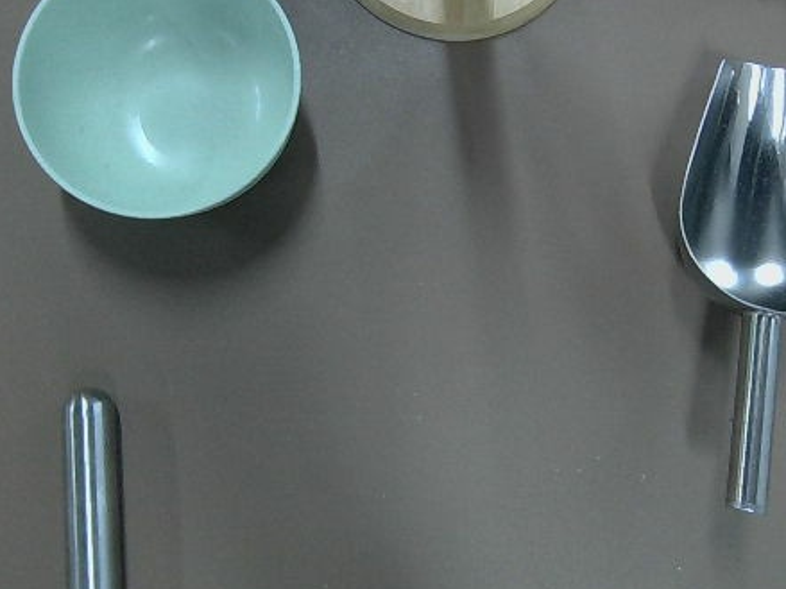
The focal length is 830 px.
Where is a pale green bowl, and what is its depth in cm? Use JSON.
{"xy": [158, 61], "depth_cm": 44.0}
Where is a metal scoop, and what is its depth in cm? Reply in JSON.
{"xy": [776, 197], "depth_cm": 43.1}
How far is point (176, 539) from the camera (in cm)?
42.3
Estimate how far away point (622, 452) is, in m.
0.437
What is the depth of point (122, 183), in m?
0.417
